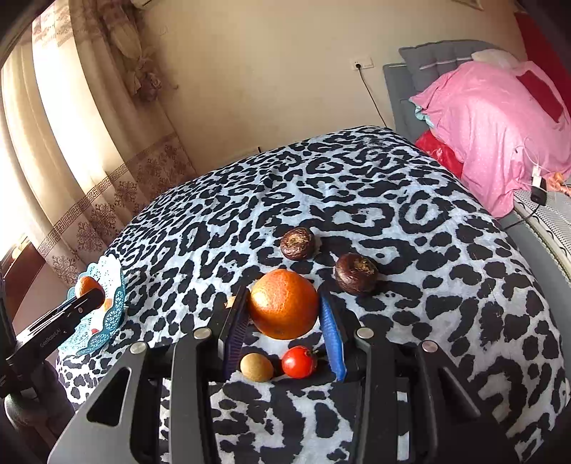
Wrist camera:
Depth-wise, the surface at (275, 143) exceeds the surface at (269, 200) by 1269 mm.
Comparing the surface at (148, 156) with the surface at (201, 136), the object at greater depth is the surface at (201, 136).
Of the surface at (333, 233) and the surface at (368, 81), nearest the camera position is the surface at (333, 233).
